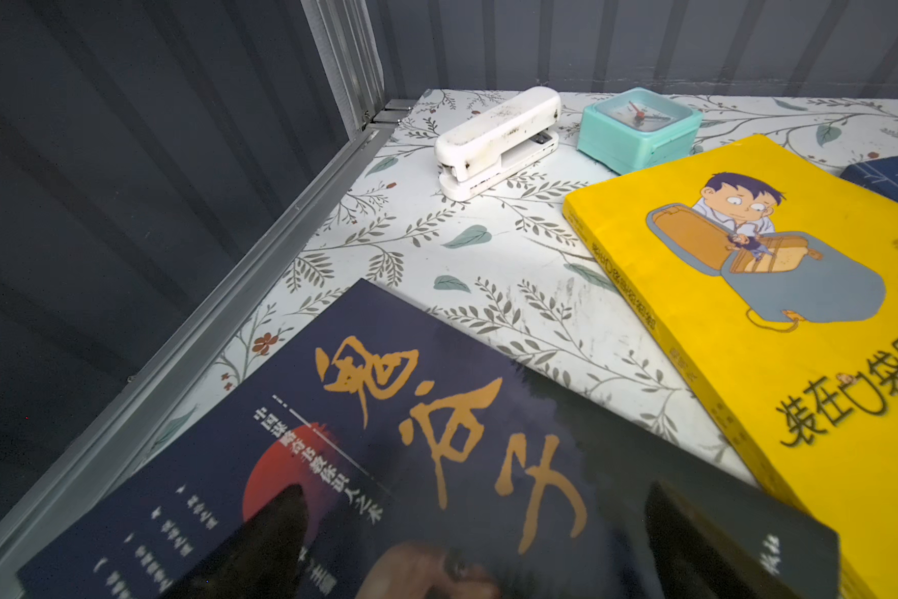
[request] Would a 20 centimetres advance of the TCP along its approach vector fall short of the yellow book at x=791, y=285? (Y/N)
[reply] N.
[request] What left-right and up-down translation of the end effector aligns it with the yellow book, leaving depth alone in cm?
[reply] 15 centimetres right and 2 centimetres up.
